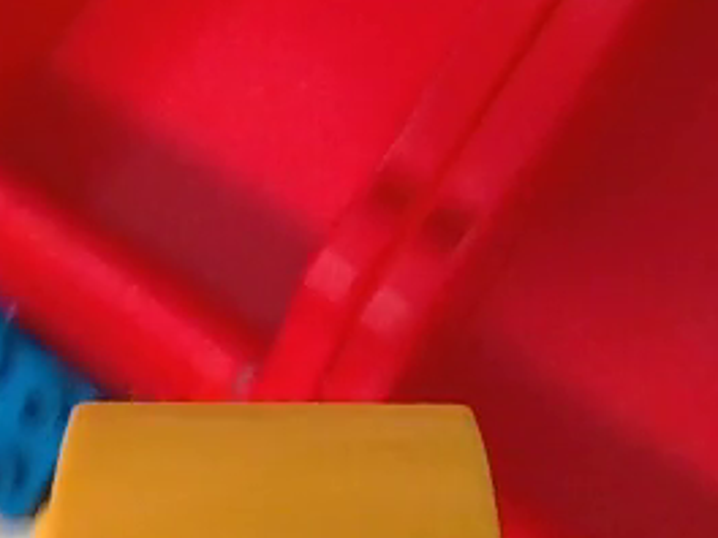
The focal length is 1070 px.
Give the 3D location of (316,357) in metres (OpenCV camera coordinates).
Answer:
(-0.007, 0.015, 0.176)

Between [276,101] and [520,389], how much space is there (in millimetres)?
86

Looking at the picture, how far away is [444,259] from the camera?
167mm

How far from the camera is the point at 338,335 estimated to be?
17.2 centimetres

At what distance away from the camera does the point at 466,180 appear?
168 mm

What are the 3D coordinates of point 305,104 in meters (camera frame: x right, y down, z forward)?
(-0.013, -0.038, 0.250)

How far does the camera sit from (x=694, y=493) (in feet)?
0.750

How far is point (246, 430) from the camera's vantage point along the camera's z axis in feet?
0.252

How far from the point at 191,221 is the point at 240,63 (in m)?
0.039

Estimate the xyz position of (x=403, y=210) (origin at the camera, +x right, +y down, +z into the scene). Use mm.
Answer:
(7, -9, 169)

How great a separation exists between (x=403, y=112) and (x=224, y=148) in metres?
0.042

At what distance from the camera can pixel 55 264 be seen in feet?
0.690

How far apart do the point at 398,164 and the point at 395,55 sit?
0.084 meters

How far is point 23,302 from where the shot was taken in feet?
0.710

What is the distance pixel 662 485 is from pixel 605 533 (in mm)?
16

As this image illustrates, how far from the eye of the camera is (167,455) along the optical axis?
0.074 m

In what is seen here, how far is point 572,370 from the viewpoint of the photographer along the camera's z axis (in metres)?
0.235

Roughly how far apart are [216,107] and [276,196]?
26 mm
